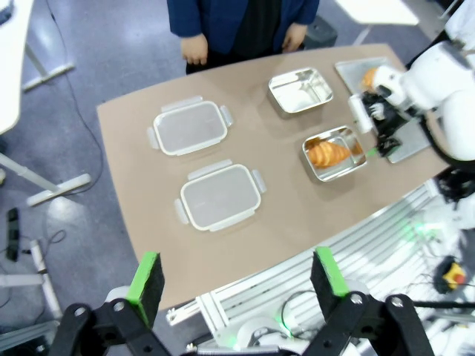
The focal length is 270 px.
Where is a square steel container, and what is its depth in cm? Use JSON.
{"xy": [342, 136], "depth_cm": 76.4}
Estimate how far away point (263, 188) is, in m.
0.702
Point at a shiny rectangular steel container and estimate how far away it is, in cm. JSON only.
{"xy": [299, 90], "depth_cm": 81.0}
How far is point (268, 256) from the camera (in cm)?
65.3
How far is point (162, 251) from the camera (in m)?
0.624
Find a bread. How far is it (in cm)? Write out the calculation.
Position in the image: (325, 155)
Edge pixels: (322, 141), (334, 165)
Apparent size = √((334 − 322)² + (165 − 141)²) = 27 px
True size ≈ 7.3 cm
Distance = focal length × true size / apparent size = 270 × 7.3 / 27 = 73.0 cm
